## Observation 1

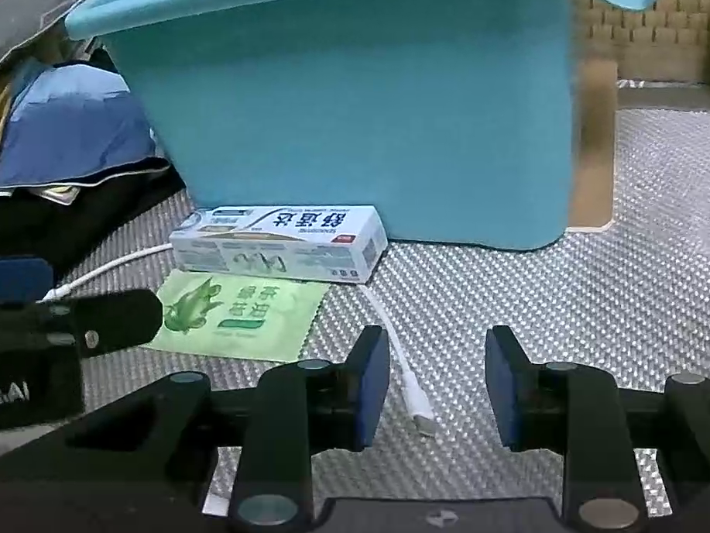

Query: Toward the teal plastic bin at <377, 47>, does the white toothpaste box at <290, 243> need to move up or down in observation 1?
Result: up
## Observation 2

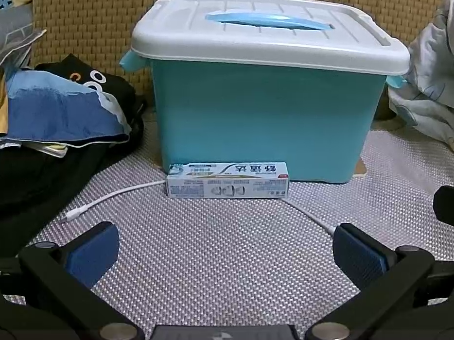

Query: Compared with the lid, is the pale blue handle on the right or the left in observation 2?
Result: right
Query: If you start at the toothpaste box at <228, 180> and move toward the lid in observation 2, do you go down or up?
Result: up
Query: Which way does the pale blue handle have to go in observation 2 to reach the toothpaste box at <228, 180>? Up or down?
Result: down
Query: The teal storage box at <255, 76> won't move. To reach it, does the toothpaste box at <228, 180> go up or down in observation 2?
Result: up
